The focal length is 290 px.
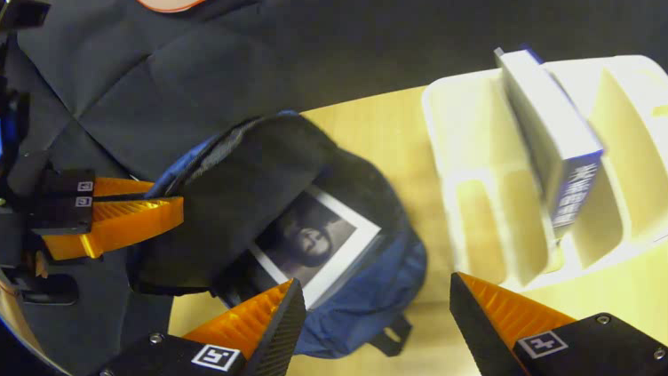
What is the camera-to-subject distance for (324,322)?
1.037 feet

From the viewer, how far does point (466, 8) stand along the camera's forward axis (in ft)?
1.128

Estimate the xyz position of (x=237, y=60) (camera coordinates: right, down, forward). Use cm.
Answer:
(-18.6, -26.2, 46.4)

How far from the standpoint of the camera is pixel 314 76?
1.783 ft

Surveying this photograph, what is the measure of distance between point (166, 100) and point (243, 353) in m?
0.569

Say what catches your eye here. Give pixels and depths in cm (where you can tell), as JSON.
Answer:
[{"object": "open schoolbag", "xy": [370, 289], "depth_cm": 31.6}, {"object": "white bookshelf", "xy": [467, 192], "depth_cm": 39.5}, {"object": "grey-covered book", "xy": [312, 242]}]

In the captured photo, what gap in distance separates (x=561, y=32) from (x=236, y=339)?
660 mm

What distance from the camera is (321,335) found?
0.313 meters

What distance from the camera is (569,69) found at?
22.7 cm

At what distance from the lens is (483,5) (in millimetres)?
331

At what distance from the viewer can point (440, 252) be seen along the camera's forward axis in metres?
0.369

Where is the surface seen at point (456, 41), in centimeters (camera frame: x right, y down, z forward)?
(21.6, -29.8, 41.7)

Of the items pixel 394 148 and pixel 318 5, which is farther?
pixel 394 148

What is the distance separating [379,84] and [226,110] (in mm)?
337

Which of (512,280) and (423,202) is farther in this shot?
(423,202)

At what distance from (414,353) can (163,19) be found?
0.663 meters

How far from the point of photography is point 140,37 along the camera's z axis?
0.338m

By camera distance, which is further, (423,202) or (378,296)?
(423,202)
